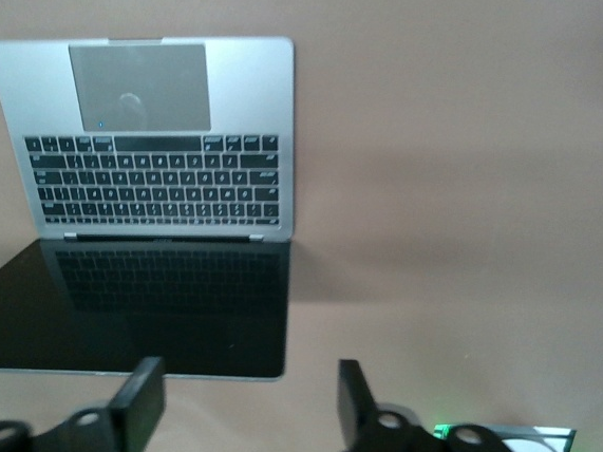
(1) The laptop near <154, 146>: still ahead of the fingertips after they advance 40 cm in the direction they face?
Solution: No
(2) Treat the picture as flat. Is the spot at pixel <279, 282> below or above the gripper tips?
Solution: Above
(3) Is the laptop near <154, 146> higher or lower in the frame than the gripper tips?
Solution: Higher
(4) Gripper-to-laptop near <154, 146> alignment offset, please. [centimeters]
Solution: 11.9 cm to the left / 11.4 cm up
